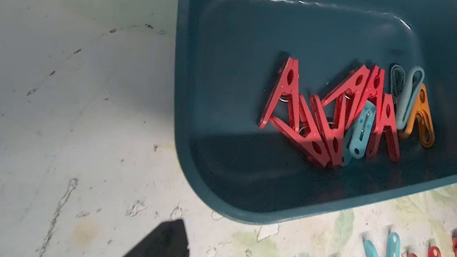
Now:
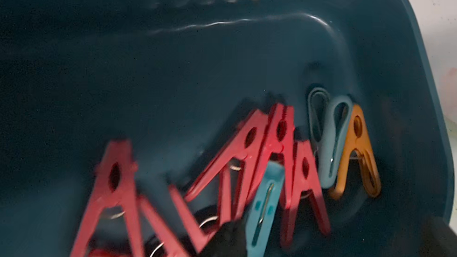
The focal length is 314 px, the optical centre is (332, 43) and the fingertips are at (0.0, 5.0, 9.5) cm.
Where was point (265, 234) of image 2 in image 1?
[365, 138]
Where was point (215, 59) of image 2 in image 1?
[340, 29]
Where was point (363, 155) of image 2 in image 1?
[424, 117]
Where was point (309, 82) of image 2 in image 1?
[391, 61]
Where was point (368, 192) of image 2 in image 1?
[423, 144]
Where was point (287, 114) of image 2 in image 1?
[381, 73]
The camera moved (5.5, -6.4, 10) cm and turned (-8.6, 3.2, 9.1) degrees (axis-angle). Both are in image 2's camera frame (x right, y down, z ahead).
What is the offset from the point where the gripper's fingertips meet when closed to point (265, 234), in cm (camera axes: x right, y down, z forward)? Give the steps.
In image 1: (365, 138)
Lens distortion: small
Without the rotation = (365, 138) rotated by (8.6, -3.2, -9.1) degrees = (357, 84)
Parallax in y = 84 - 234 = -150 px
Pixels from centre = 84 - 43 = 41 px
Depth = (focal length * move down - pixels from centre * move ahead) / parallax = (314 * (-6.4) - 41 * 10) / (-150) = (-2009.6 - 410) / (-150) = -2419.6 / (-150) = 16.1 cm
Right of the camera ~ -3.4 cm
Down from the camera ~ 9.1 cm
Offset = (right, down, depth) - fingertips = (-3.4, 9.1, 16.1) - (0.0, 5.0, 9.5) = (-3.4, 4.1, 6.6) cm
Between the fingers? no
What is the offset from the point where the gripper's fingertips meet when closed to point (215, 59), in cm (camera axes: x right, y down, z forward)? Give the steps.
In image 1: (340, 29)
Lens distortion: small
Without the rotation = (340, 29) rotated by (8.6, -3.2, -9.1) degrees = (316, -18)
Parallax in x = 316 - 215 = 101 px
Pixels from centre = 316 - 332 = -16 px
Depth = (focal length * move right - pixels from centre * move ahead) / parallax = (314 * 5.5 - (-16) * 10) / 101 = (1727 - (-160)) / 101 = 1887 / 101 = 18.7 cm
Right of the camera ~ -7.0 cm
Down from the camera ~ 0.8 cm
Offset = (right, down, depth) - fingertips = (-7.0, 0.8, 18.7) - (0.0, 5.0, 9.5) = (-7.0, -4.2, 9.2) cm
Between the fingers? no
